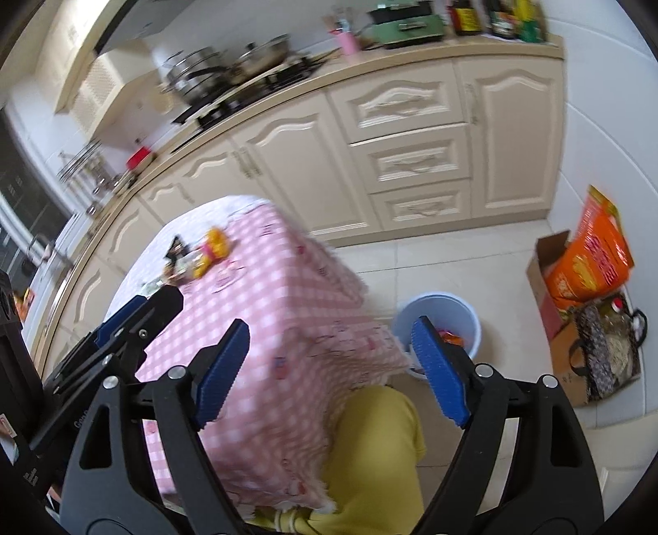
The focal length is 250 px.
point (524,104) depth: 52.4 centimeters.
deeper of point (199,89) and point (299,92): Point (199,89).
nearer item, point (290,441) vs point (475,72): Point (290,441).
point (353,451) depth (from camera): 27.3 centimeters.
